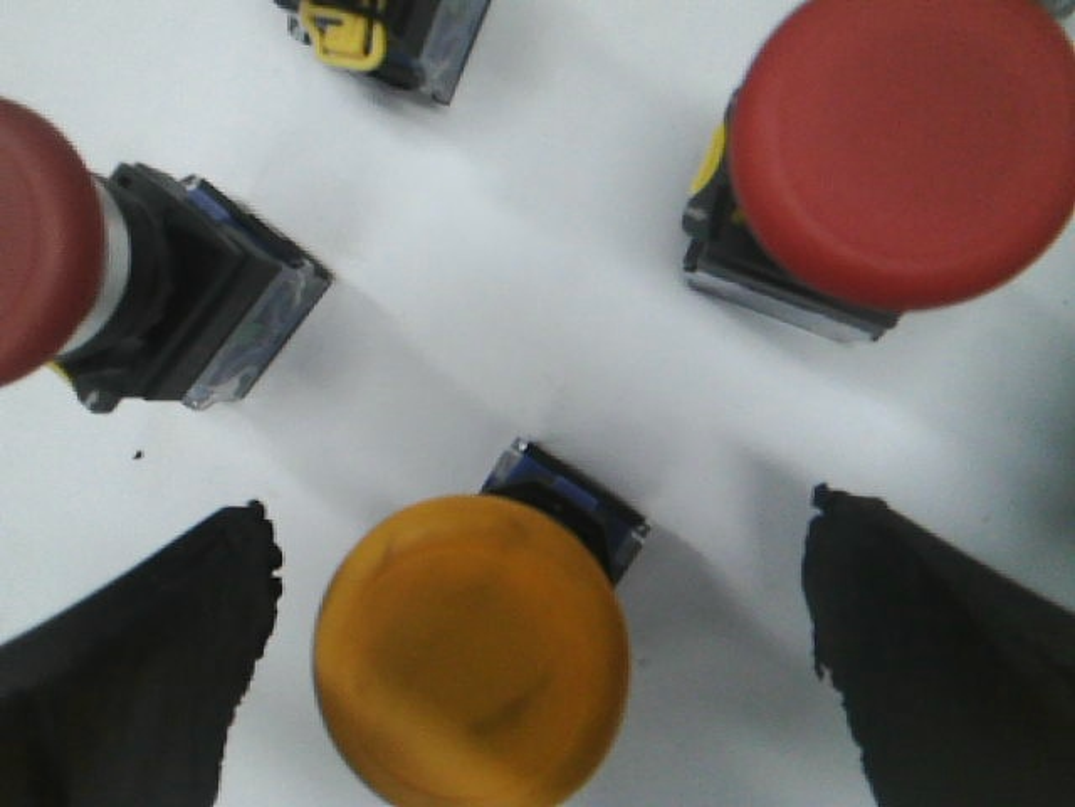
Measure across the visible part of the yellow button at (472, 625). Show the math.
Physical size ≈ 3.7 cm
Edges: (321, 606), (629, 645)
Size in pixels = √((629 - 321)² + (645 - 606)²) = 310 px
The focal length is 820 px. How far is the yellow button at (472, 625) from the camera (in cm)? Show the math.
Distance = focal length · physical size / size in pixels = 820 · 3.7 / 310 = 9.8 cm
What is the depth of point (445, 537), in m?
0.096
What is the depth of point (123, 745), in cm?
7.4
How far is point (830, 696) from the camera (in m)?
0.161
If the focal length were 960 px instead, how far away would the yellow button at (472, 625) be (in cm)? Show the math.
Distance = focal length · physical size / size in pixels = 960 · 3.7 / 310 = 11.5 cm
